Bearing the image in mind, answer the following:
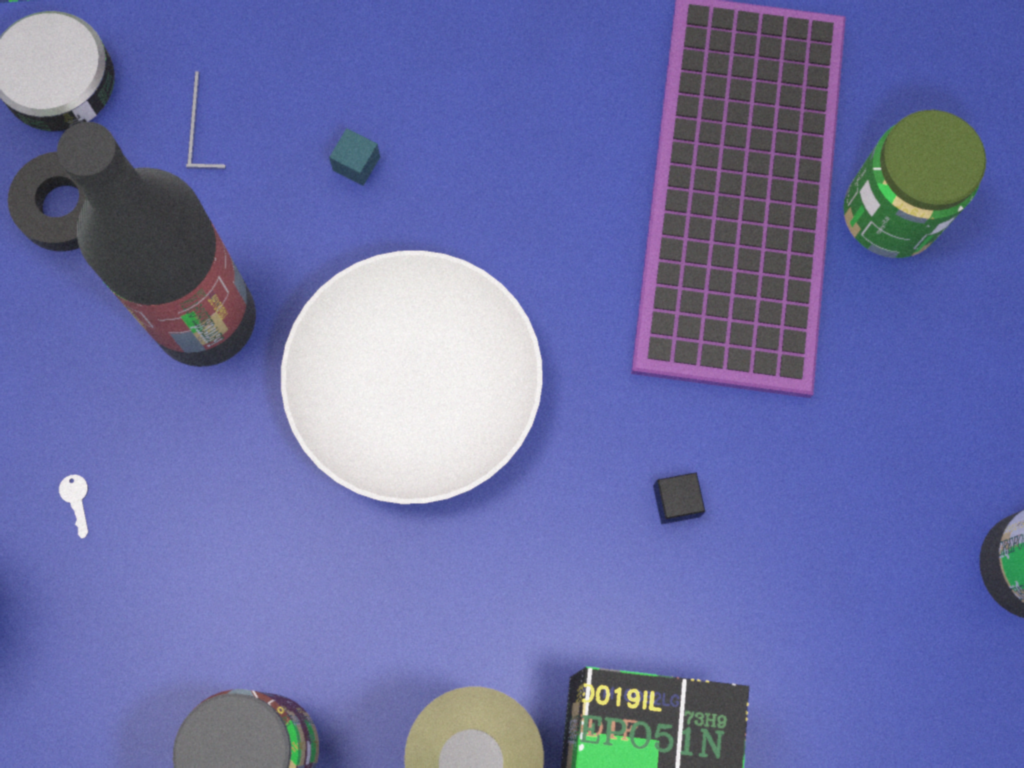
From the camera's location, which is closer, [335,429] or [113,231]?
[113,231]

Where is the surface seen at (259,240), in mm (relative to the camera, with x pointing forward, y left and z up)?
(1022, 186, 106)

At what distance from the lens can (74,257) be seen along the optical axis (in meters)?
1.016

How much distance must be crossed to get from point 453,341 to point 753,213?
23.9 centimetres

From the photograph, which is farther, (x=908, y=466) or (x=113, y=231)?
(x=908, y=466)

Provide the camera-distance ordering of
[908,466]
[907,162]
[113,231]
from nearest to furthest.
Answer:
[113,231], [907,162], [908,466]

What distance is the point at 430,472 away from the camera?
0.965 metres

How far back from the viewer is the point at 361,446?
3.196 feet

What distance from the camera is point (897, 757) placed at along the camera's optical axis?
939 mm

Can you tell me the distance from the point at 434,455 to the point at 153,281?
252 millimetres

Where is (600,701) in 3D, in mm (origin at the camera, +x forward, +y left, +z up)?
(780, -50, -179)

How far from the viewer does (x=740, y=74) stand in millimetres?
1041

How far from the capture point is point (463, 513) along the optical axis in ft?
3.199

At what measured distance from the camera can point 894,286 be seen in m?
1.020

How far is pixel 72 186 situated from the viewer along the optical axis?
40.50 inches

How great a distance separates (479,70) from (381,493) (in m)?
0.343

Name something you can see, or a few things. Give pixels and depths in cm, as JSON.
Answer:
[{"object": "jar", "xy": [914, 183], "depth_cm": 92.4}, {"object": "bowl", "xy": [411, 377], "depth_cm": 99.4}]

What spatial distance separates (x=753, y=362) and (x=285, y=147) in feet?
1.256
